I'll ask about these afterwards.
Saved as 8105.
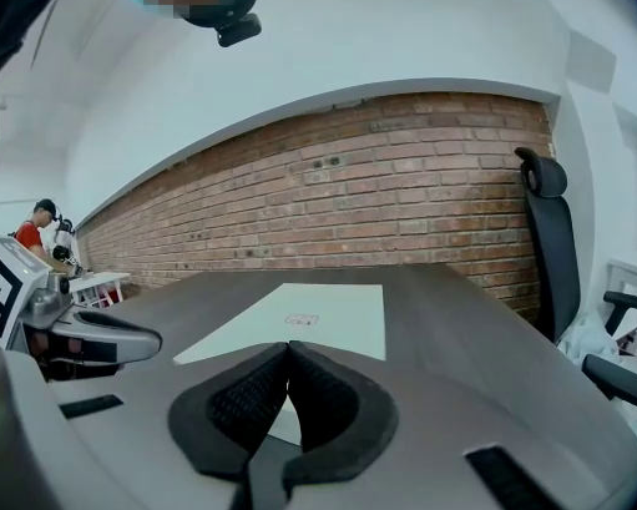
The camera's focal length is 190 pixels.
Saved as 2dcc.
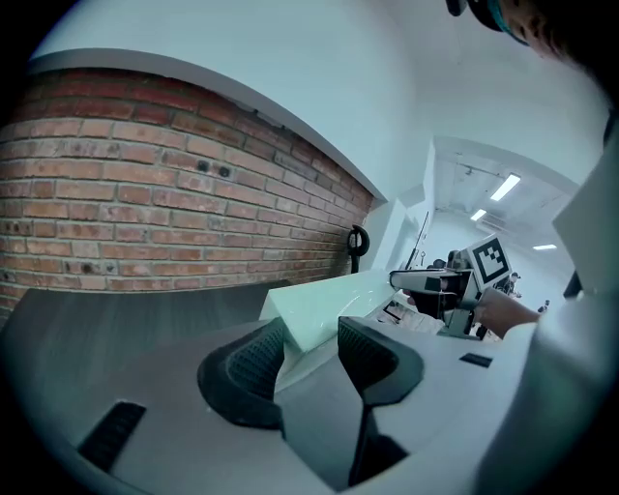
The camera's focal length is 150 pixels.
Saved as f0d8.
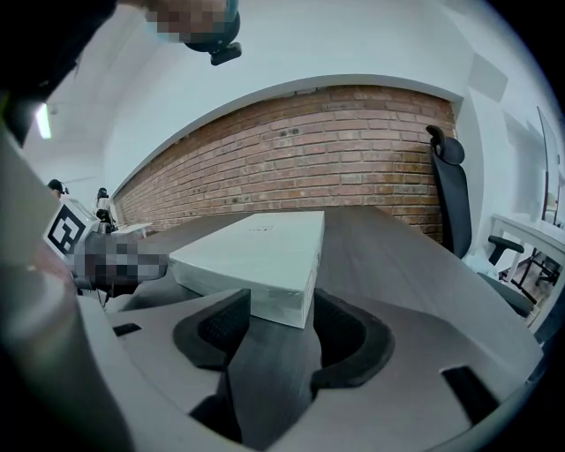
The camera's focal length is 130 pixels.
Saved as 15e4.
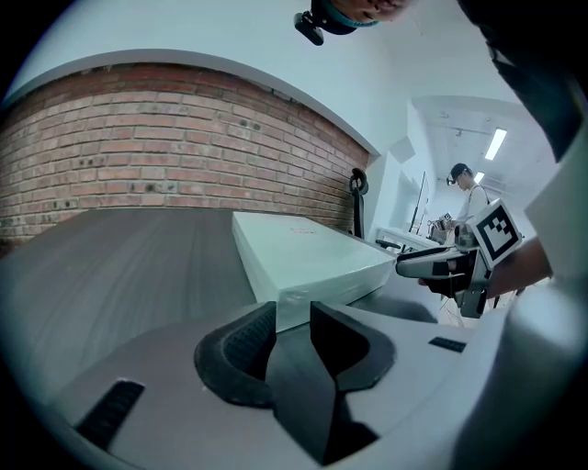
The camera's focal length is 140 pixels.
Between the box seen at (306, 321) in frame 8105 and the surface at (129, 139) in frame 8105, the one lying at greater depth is the surface at (129, 139) in frame 8105.
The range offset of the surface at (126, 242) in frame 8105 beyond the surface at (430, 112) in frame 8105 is 596 millimetres.
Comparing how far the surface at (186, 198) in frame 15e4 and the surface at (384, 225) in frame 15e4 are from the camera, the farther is the surface at (384, 225) in frame 15e4.
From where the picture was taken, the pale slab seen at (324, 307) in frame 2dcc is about 113 millimetres away.
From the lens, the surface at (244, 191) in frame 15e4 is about 676 millimetres away.
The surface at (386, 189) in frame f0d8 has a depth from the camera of 602 millimetres.
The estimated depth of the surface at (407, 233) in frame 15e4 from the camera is 1181 millimetres.
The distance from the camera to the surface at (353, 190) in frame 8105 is 720 millimetres.
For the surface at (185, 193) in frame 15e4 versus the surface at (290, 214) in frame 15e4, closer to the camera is the surface at (185, 193) in frame 15e4.
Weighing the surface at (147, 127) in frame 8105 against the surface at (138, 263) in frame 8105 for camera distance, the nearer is the surface at (147, 127) in frame 8105.
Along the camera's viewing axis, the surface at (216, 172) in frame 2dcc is 392 millimetres out.
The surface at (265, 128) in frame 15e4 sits 616 millimetres from the camera.
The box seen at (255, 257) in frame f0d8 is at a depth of 147 millimetres.
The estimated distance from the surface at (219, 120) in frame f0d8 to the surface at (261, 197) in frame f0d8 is 637 millimetres.
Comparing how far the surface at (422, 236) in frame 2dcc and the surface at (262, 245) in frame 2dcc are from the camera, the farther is the surface at (422, 236) in frame 2dcc.
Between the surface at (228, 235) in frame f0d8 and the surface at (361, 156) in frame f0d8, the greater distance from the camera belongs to the surface at (361, 156) in frame f0d8.
